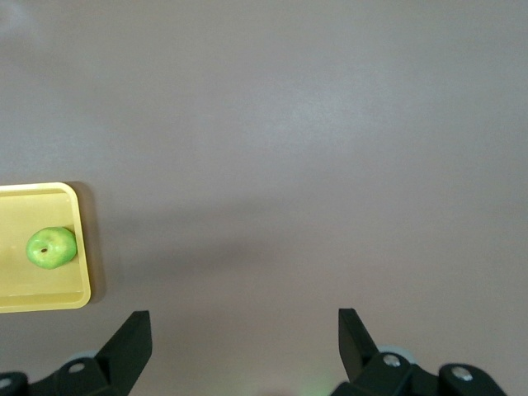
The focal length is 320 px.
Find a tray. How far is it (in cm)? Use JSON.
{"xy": [41, 301], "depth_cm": 67.0}
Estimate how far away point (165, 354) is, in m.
0.701
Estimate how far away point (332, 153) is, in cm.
62.9
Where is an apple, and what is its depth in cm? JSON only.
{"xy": [52, 248], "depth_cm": 60.2}
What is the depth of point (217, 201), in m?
0.648
